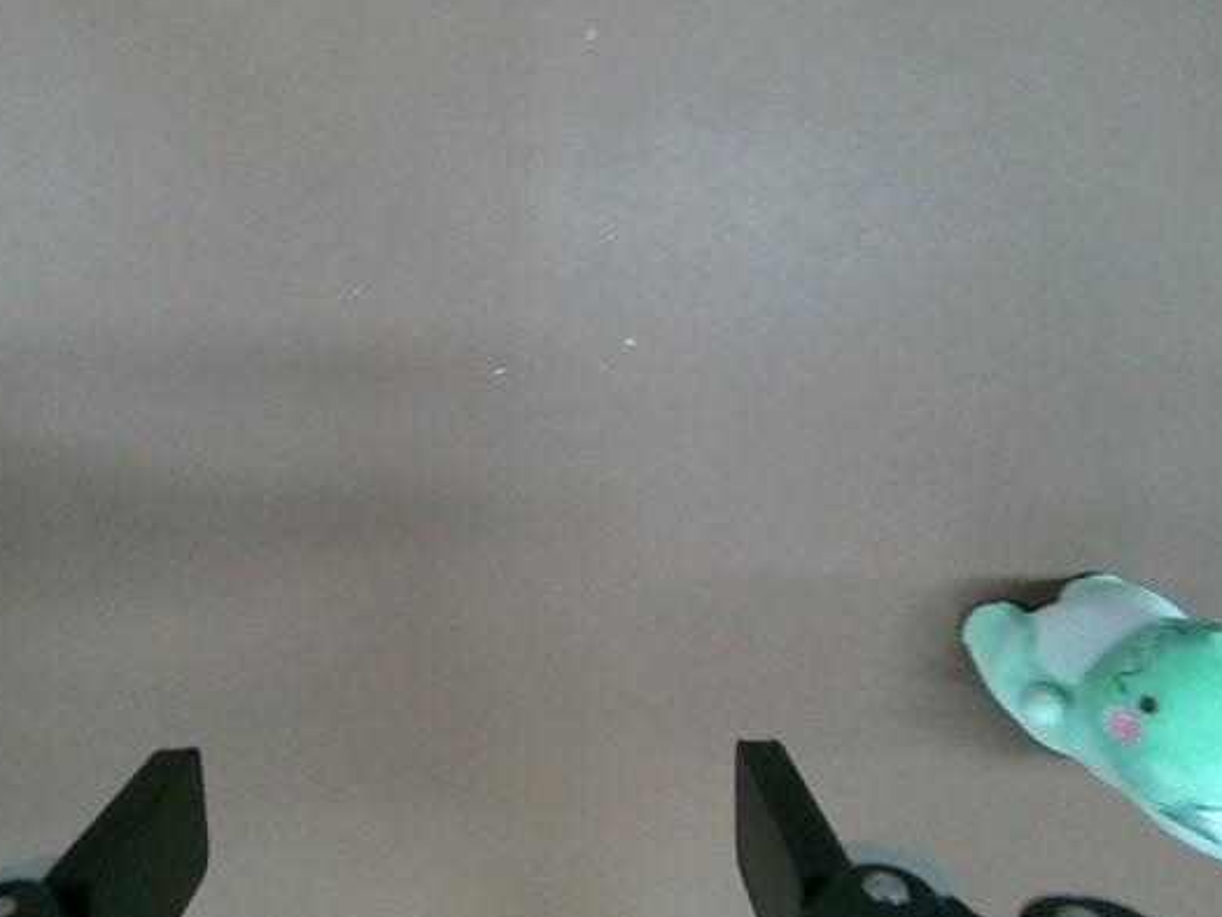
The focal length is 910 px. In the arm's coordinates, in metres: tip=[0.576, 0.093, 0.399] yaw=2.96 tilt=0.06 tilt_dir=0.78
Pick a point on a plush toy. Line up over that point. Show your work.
Plush toy: at (1155, 696)
Spot straight below the gripper: (528, 423)
Gap right in the image ≈ 0.300 m
Gap up in the image ≈ -0.112 m
Image right, in the arm's axes = (cos(yaw), sin(yaw)) = (cos(2.96), sin(2.96)) = (-0.984, 0.181)
Image up, in the arm's axes = (-sin(yaw), cos(yaw)) = (-0.181, -0.984)
Move = gap right × image right + gap up × image up = 0.300 × (-0.984, 0.181) + (-0.112) × (-0.181, -0.984) = (-0.275, 0.165) m
Goal = tip + move = (0.576, 0.093) + (-0.275, 0.165) = (0.301, 0.258) m
Length of the move = √((-0.275)² + 0.165²) = 0.321 m
Already lined up (within 0.02 m)? 0.321 ≥ 0.02, so no
